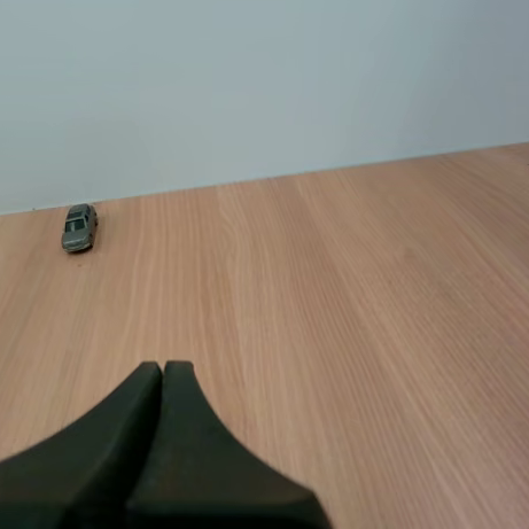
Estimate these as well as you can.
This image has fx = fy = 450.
<question>the car, width
Measure in cm. No need to be exact. Return JSON.</question>
<answer>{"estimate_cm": 3}</answer>
<question>how far away is the car from the camera in this shot
Measure in cm. No need to be exact. Return JSON.</question>
<answer>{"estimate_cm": 41}</answer>
